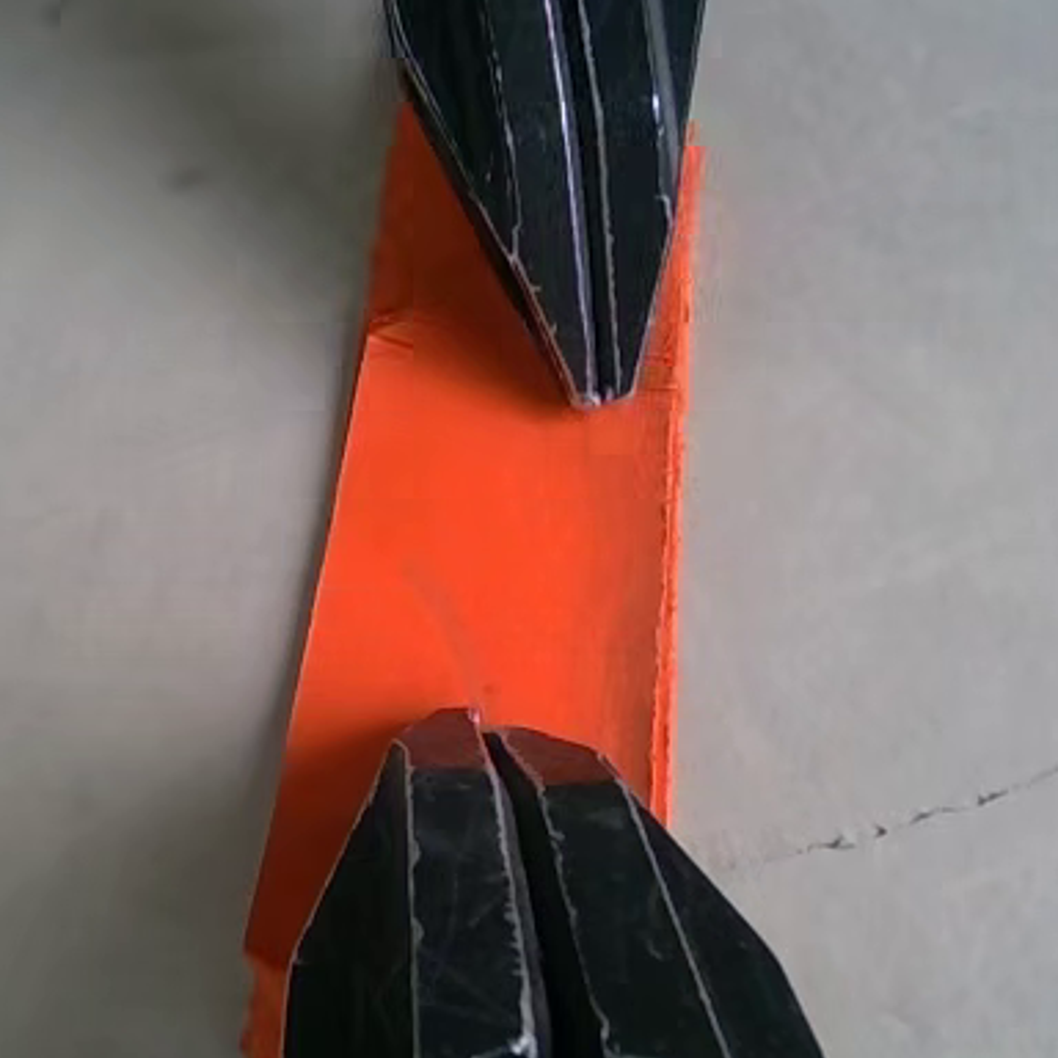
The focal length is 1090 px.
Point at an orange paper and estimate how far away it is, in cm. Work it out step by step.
Position in the image: (502, 541)
Edge pixels: (320, 582), (672, 647)
Size in pixels = √((672 - 320)² + (647 - 582)²) = 358 px
Physical size ≈ 3.7 cm
Depth = focal length · physical size / size in pixels = 1090 · 3.7 / 358 = 11.3 cm
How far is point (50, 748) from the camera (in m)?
0.108
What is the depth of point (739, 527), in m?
0.115
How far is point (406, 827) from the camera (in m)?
0.073
